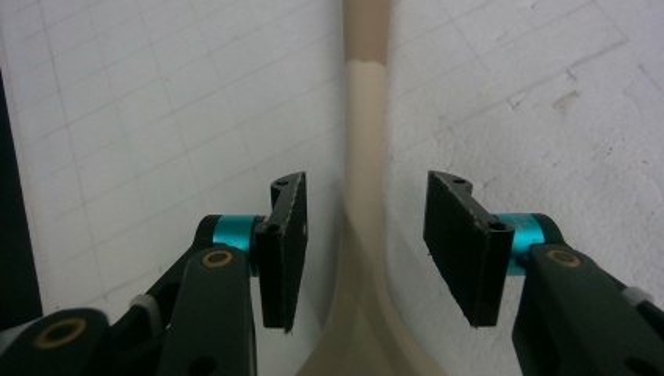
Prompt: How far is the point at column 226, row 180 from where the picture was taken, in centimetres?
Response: It's about 13.1 cm away.

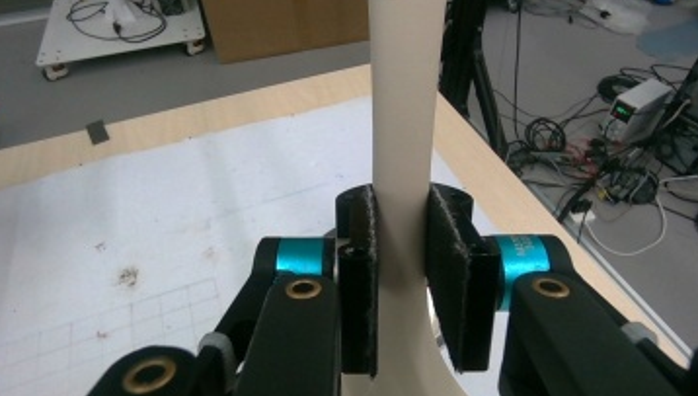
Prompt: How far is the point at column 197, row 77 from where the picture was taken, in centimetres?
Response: It's about 176.6 cm away.

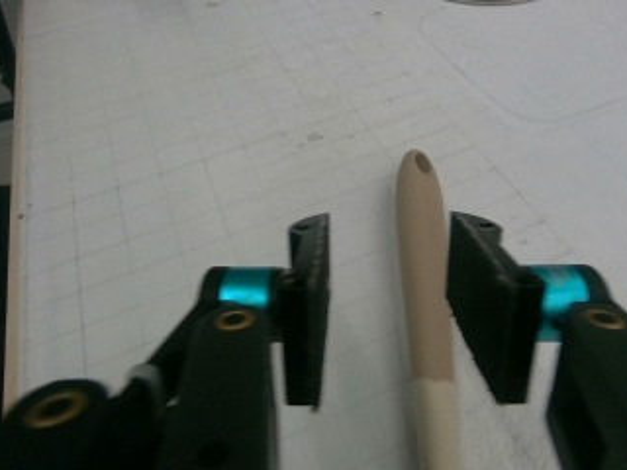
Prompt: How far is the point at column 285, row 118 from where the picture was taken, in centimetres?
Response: It's about 26.0 cm away.

